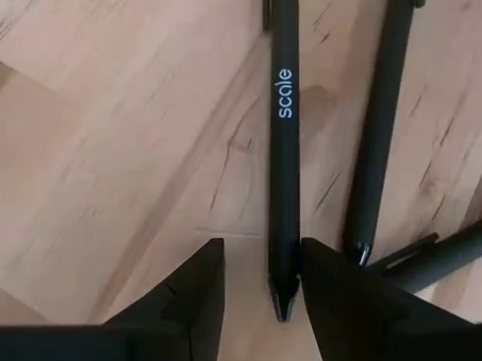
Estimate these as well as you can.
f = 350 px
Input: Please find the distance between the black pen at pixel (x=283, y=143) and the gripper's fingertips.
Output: 3.5cm
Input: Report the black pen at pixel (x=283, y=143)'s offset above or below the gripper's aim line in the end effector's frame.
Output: 3.0cm up
